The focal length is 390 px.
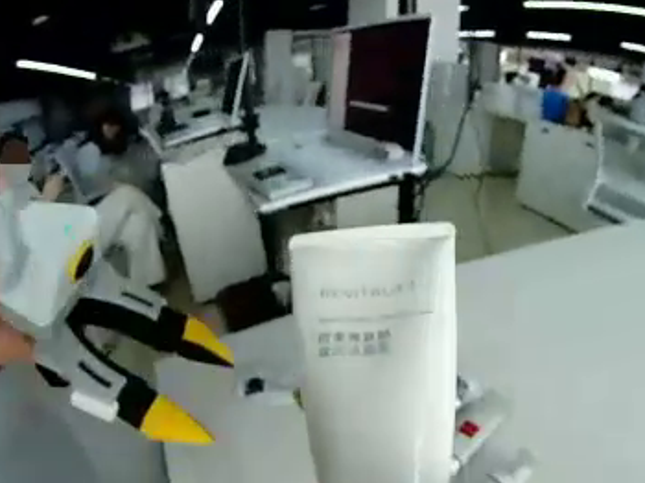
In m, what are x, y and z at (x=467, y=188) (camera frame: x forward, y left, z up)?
(3.134, -1.190, 0.479)

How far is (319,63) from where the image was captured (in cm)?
411.6

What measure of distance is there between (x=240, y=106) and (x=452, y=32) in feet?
11.88

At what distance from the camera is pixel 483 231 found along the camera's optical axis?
7.758 feet

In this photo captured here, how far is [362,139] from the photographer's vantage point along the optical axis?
692 millimetres

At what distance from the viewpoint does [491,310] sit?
453 millimetres

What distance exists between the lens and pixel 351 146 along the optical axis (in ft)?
2.32

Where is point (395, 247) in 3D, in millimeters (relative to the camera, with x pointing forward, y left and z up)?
(84, -16, -1)

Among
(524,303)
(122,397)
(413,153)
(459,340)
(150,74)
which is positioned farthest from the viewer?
(150,74)

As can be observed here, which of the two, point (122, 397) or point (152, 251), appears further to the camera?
point (152, 251)

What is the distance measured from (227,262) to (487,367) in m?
1.58

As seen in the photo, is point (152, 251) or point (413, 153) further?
point (152, 251)

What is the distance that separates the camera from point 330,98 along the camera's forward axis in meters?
0.80

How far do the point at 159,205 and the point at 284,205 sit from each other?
166.8cm

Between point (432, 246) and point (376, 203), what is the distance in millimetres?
1947

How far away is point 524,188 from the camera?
2661 mm

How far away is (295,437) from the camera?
1.021 feet
